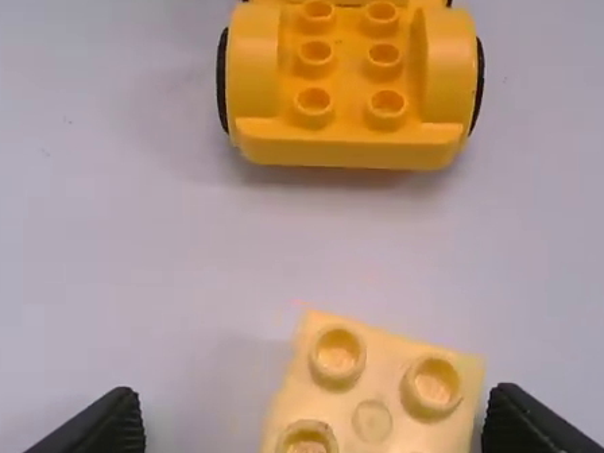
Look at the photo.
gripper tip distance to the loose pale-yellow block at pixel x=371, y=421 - 1.4 centimetres
